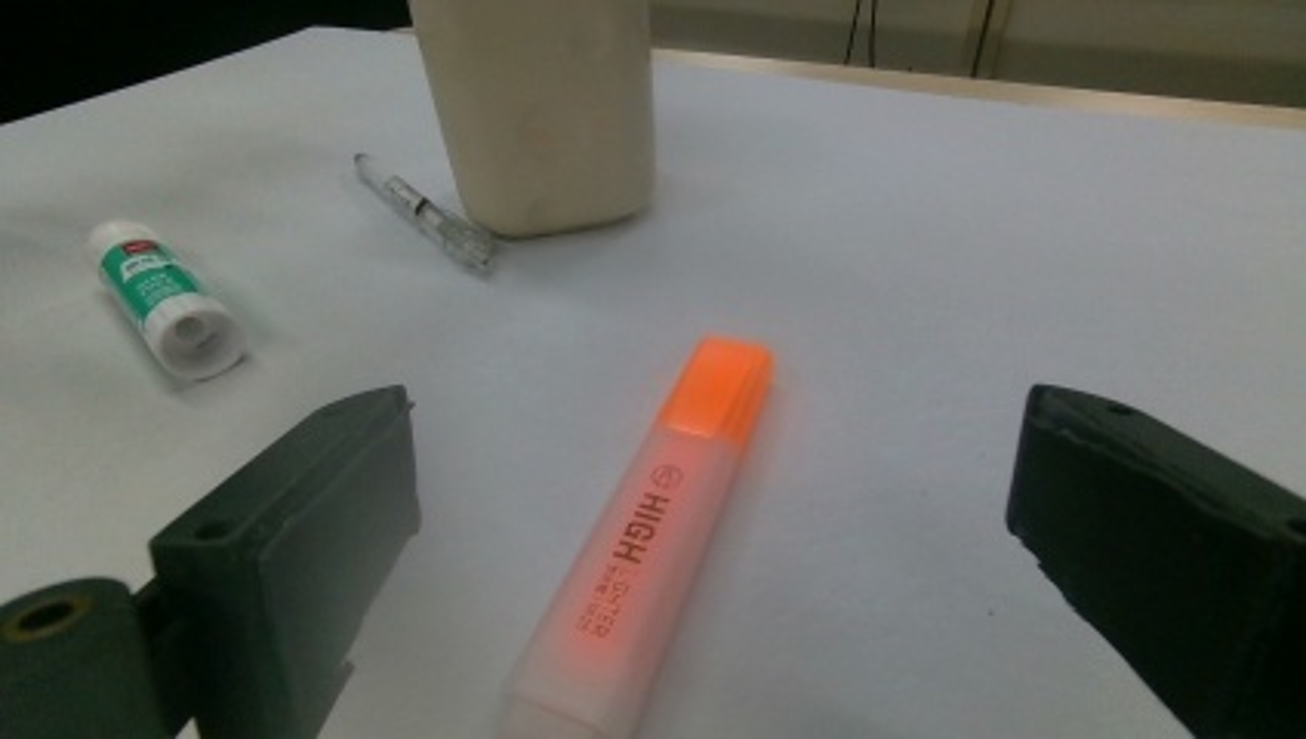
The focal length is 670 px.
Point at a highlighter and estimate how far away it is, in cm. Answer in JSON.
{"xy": [592, 657], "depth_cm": 12.7}
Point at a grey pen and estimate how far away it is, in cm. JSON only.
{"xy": [469, 244], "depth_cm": 26.2}
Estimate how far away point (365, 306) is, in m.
0.248
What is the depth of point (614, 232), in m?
0.278
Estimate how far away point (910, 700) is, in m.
0.129
